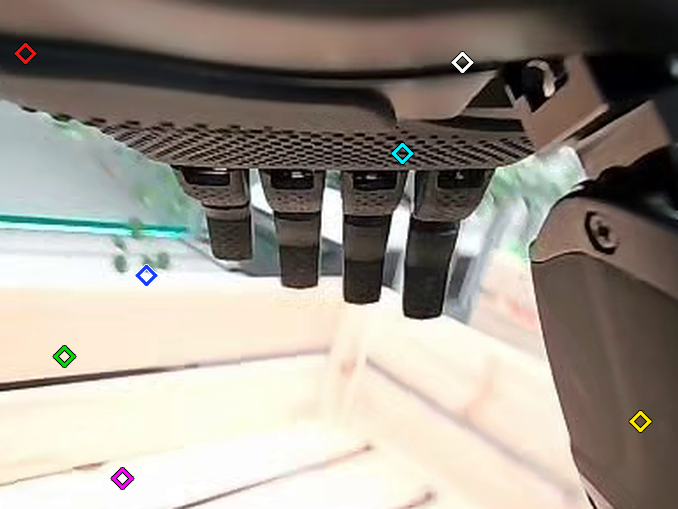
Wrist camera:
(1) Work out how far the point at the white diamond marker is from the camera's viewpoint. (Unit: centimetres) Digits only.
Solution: 5.6
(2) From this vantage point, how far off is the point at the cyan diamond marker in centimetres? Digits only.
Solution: 7.9
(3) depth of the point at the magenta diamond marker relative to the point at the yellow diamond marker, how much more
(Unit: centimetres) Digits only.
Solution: 25.0
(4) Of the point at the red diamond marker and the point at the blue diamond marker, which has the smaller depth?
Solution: point at the red diamond marker
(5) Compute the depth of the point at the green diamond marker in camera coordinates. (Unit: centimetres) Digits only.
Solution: 31.4
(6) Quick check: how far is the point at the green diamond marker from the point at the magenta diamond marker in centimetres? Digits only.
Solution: 8.8
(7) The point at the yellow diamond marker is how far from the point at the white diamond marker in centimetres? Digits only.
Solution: 5.9
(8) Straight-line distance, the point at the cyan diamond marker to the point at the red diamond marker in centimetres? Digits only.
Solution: 4.7
